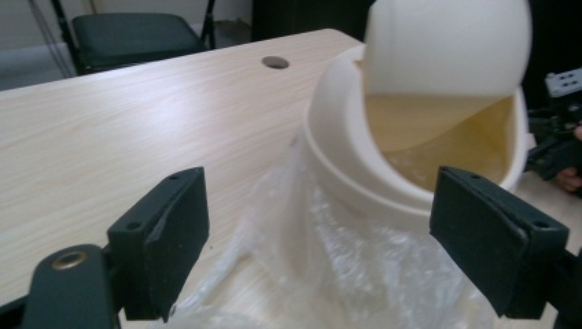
range the surface at x=76, y=165 to the surface at x=515, y=298:
35.6 centimetres
Euclidean the surface at x=347, y=56–the surface at x=202, y=58:
39.3 centimetres
the surface at x=304, y=40 depth:
61.7 centimetres
far object the surface at x=76, y=165 vs the surface at x=347, y=56:
the surface at x=76, y=165
